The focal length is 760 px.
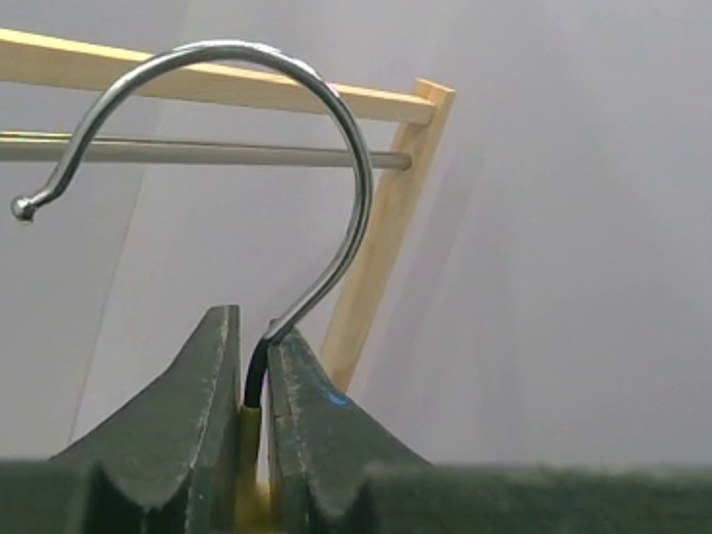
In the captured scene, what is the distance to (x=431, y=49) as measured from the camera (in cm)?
53.6

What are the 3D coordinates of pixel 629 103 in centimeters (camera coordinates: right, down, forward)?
(16.2, -9.8, 47.3)

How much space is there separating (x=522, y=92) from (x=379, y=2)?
0.130 metres

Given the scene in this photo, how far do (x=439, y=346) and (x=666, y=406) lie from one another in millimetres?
148

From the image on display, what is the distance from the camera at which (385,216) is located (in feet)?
1.629

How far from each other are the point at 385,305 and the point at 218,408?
0.478m

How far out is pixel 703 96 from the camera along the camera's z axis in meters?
0.454

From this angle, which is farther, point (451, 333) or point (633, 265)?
point (451, 333)

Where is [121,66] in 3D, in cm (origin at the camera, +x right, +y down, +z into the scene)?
(-7.5, -6.4, 23.4)

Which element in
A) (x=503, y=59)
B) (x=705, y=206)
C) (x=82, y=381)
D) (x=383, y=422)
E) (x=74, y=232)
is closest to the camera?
(x=705, y=206)

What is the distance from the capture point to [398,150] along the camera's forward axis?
0.473m

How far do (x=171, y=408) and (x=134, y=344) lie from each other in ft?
2.211

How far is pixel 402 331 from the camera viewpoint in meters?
0.570

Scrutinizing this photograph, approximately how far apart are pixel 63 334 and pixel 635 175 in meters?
0.535

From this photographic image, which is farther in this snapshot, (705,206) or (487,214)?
(487,214)

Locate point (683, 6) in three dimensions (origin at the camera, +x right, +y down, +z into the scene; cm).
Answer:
(18.6, -14.9, 45.3)

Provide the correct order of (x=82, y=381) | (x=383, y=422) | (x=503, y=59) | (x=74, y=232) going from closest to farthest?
1. (x=503, y=59)
2. (x=383, y=422)
3. (x=74, y=232)
4. (x=82, y=381)

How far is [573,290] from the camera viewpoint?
503 mm

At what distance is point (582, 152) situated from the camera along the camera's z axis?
48.9 cm

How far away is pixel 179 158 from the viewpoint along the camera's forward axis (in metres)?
0.291

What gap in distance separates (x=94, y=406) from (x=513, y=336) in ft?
1.528

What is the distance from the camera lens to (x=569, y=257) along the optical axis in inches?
19.76

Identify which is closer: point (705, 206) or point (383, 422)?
point (705, 206)
